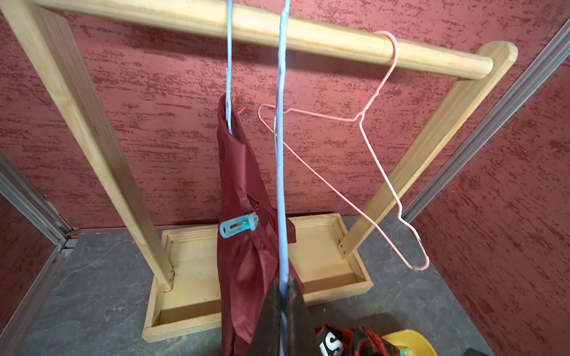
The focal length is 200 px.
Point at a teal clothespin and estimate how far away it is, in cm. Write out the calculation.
Pixel: (238, 226)
Endpoints: (219, 231), (258, 220)
Span in pixels = √((258 − 219)² + (231 − 220)²) = 41 px
Actual span ≈ 3.7 cm
Depth = focal length × actual span / span in pixels = 200 × 3.7 / 41 = 18.0 cm
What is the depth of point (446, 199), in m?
0.713
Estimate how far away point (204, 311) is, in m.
0.489
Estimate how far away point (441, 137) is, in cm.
34.9
